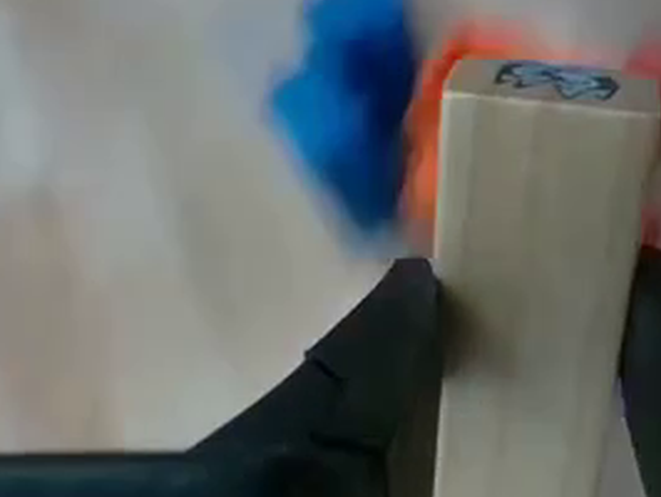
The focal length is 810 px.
> Looking at the blue block at (351, 152), how wide is it?
0.021 meters
> What is the length of the blue block at (351, 152) at its widest or tallest, whichever is longer?
0.054 meters
> Report the depth value at the blue block at (351, 152).
0.227 meters
